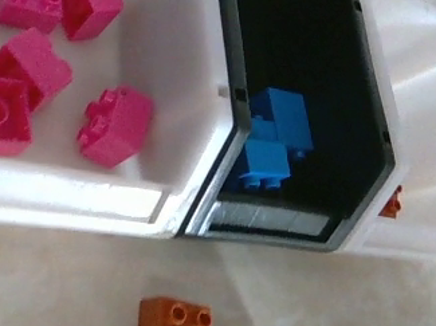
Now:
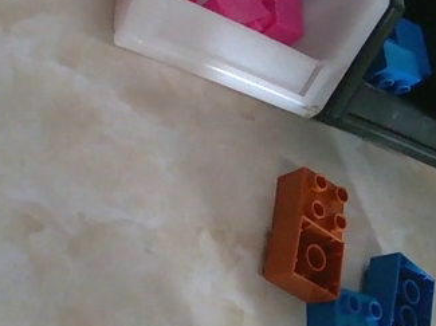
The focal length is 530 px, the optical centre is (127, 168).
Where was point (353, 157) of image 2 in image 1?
[233, 251]
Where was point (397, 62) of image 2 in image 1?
[262, 161]
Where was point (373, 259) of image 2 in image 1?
out of view
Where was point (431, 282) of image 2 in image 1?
out of view
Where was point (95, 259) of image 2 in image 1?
out of view
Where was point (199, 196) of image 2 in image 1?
out of view
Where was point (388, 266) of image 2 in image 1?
out of view
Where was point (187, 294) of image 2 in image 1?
out of view
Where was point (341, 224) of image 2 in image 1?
out of view
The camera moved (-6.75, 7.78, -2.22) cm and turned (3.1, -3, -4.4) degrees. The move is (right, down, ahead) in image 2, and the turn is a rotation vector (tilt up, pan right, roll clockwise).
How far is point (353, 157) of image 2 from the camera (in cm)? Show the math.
Match in image 1: (233, 251)
Lens distortion: small
Without the rotation = (233, 251) rotated by (-3.1, 3, 4.4) degrees = (255, 291)
Parallax in y = 291 - 157 = 134 px
Pixels from centre = 291 - 168 = 123 px
Depth = (focal length × move down - pixels from centre × move ahead) / parallax = (530 × 7.78 - 123 × (-2.22)) / 134 = (4123.4 - (-273.06)) / 134 = 4396.46 / 134 = 32.8 cm
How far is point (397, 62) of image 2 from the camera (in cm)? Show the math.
Match in image 1: (262, 161)
Lens distortion: small
Without the rotation = (262, 161) rotated by (-3.1, 3, 4.4) degrees = (291, 201)
Parallax in y = 201 - 62 = 139 px
Pixels from centre = 201 - 168 = 33 px
Depth = (focal length × move down - pixels from centre × move ahead) / parallax = (530 × 7.78 - 33 × (-2.22)) / 139 = (4123.4 - (-73.26)) / 139 = 4196.66 / 139 = 30.2 cm
